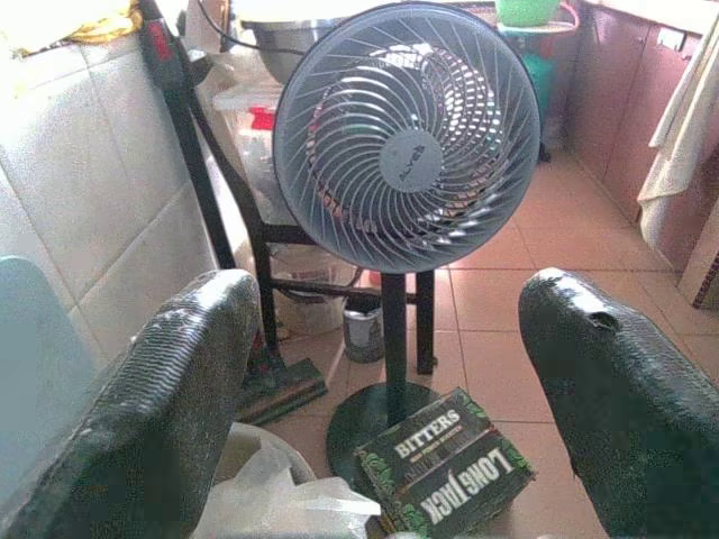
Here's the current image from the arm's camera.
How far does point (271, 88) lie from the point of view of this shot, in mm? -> 743 mm.
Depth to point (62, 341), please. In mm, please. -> 504 mm.
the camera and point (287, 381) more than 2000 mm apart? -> No.
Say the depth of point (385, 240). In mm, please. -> 474 mm.
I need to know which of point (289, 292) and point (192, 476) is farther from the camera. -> Point (289, 292).
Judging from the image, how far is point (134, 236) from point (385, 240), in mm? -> 429 mm.
